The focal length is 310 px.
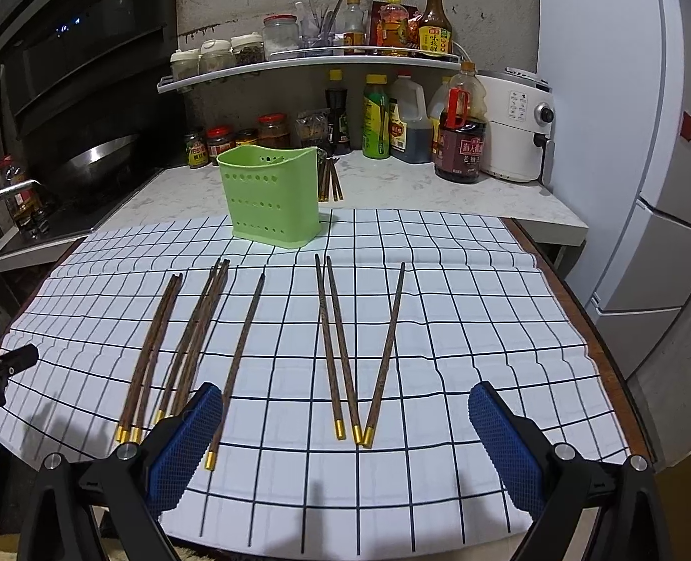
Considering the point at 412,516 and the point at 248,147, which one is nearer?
the point at 412,516

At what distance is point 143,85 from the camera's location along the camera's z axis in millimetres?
667

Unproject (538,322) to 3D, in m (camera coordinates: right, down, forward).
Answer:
(0.238, 0.048, 0.322)

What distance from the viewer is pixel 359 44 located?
616mm

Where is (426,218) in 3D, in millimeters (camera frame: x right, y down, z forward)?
(143, -111, 523)

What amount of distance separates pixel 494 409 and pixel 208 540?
227 mm

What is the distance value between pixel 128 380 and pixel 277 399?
0.581 feet

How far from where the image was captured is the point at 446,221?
51.6 cm

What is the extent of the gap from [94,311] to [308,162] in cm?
38.7

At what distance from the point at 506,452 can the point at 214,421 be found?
99 mm

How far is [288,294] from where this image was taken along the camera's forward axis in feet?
1.210

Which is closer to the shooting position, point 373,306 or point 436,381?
point 436,381

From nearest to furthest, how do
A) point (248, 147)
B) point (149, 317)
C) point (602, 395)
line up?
point (602, 395) → point (149, 317) → point (248, 147)

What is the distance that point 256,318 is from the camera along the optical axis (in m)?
0.339

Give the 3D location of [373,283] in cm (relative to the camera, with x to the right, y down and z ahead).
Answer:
(3.5, 0.4, 38.0)

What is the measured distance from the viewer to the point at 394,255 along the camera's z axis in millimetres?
420

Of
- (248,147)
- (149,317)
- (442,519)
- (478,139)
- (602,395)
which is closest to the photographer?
(442,519)

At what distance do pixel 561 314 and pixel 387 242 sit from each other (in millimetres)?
271

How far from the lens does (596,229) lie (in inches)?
21.11

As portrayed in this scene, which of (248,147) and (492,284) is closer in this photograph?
(492,284)

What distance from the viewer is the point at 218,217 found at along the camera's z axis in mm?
542

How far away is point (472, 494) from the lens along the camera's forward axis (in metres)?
0.181

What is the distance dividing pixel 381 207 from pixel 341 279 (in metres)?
0.229
